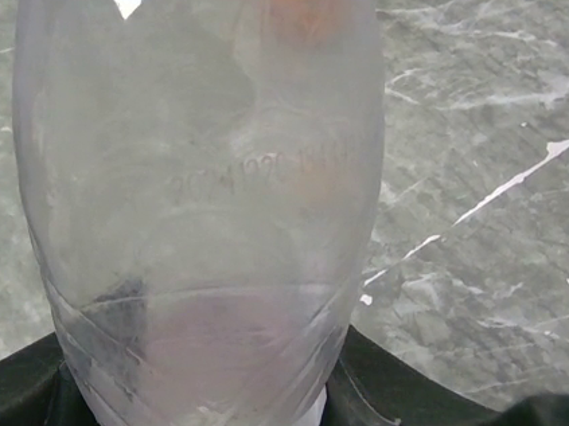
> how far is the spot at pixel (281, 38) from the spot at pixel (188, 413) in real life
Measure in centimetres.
Best guess: 5.4 centimetres.
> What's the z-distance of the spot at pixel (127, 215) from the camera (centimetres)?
Around 7.7 centimetres.
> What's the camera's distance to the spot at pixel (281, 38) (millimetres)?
It's 82 millimetres away.
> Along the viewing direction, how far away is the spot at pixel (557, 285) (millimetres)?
I'd estimate 364 millimetres.
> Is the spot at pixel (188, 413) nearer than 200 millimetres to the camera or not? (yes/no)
Yes.
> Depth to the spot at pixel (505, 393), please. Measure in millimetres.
Maybe 342 millimetres.
